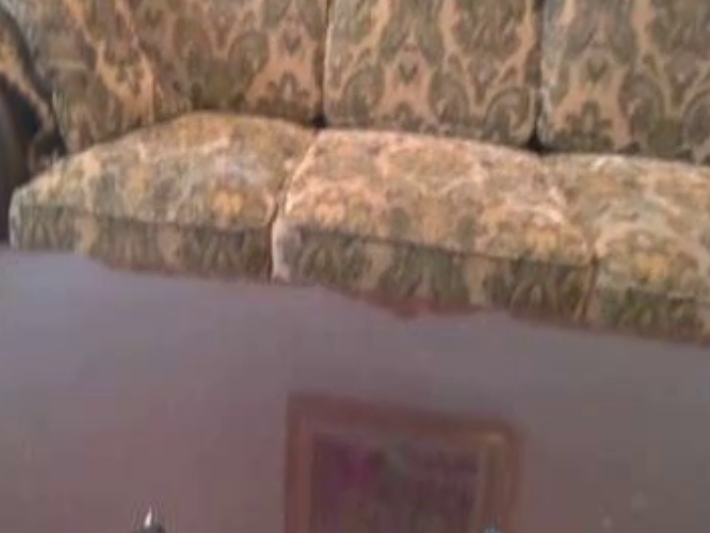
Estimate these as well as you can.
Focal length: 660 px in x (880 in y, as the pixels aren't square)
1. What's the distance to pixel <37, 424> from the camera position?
Around 22.0 inches
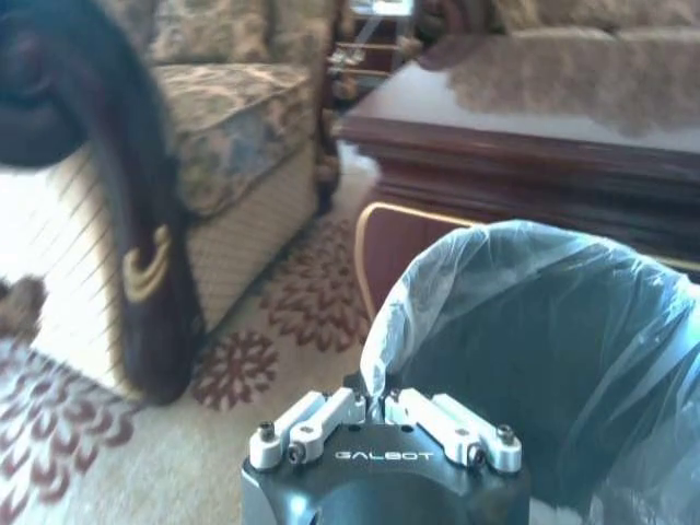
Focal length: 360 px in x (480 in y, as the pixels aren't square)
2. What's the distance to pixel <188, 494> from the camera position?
Around 25.7 inches
